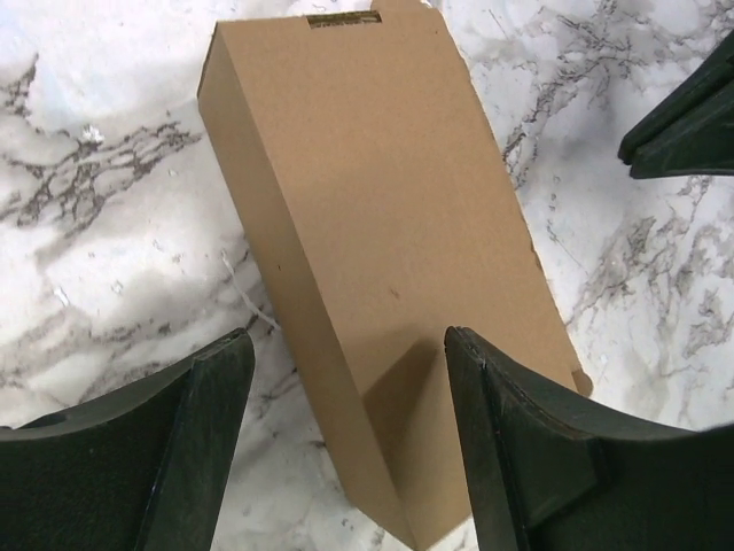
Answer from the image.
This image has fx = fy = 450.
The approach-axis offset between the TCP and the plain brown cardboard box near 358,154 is 4.8 centimetres.
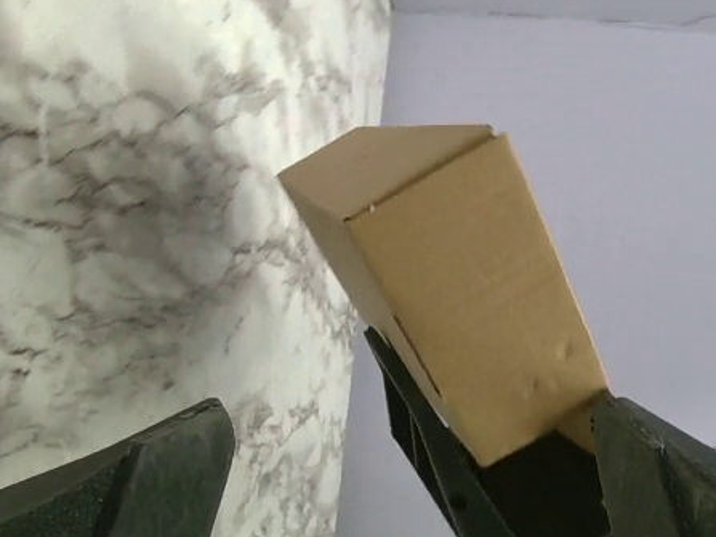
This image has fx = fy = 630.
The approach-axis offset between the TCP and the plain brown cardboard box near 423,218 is 5.2 centimetres.
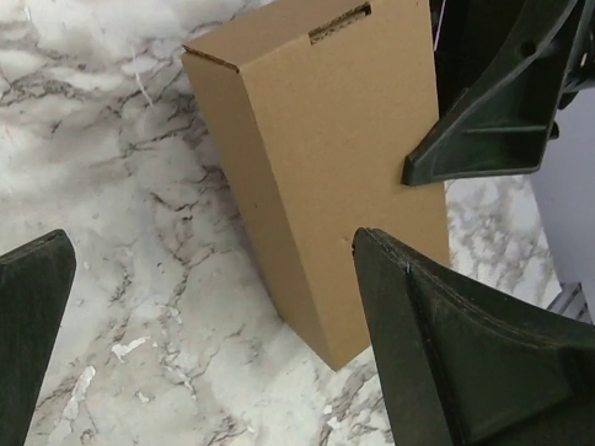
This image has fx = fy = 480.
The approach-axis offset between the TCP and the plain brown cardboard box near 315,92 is 6.4 centimetres.
